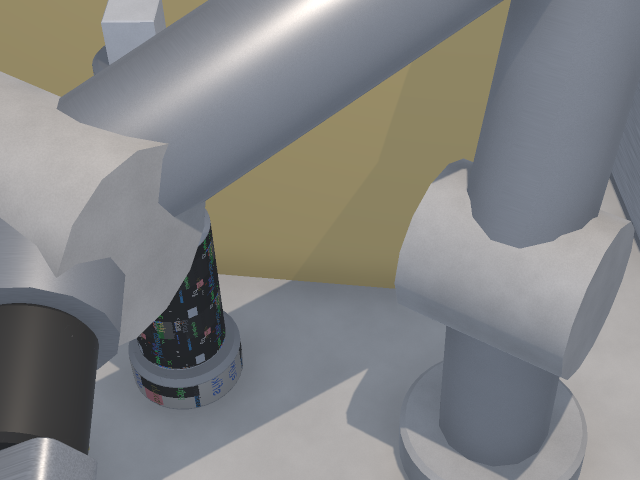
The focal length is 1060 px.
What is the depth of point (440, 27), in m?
0.49
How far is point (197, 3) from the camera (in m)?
0.72
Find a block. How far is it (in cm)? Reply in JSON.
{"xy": [130, 25], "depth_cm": 60.2}
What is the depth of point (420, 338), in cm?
84.6
